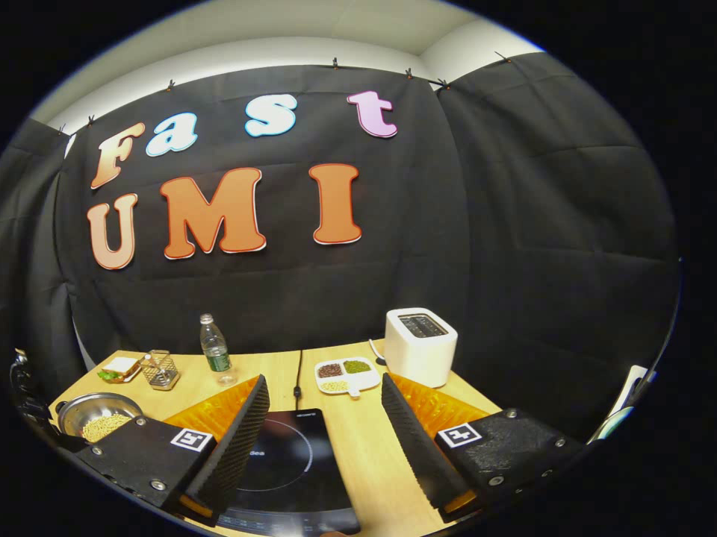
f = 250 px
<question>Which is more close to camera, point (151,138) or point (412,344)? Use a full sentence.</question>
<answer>The nearer to the camera, of point (151,138) and point (412,344), is point (412,344).</answer>
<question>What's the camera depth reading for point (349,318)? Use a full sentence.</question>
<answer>Point (349,318) has a depth from the camera of 32.4 inches.</answer>
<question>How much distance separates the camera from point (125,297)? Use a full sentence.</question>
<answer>In camera coordinates, point (125,297) has a depth of 22.6 inches.</answer>
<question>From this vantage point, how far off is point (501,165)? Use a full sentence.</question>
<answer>The range from the camera to point (501,165) is 28.3 inches.</answer>
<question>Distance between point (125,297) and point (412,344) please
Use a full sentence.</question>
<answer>Point (125,297) and point (412,344) sit about 39.0 inches from each other.</answer>
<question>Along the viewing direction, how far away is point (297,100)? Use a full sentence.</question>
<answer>In camera coordinates, point (297,100) has a depth of 26.2 inches.</answer>
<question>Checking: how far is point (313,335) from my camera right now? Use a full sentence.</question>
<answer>By my estimate, point (313,335) is 31.4 inches from the camera.</answer>
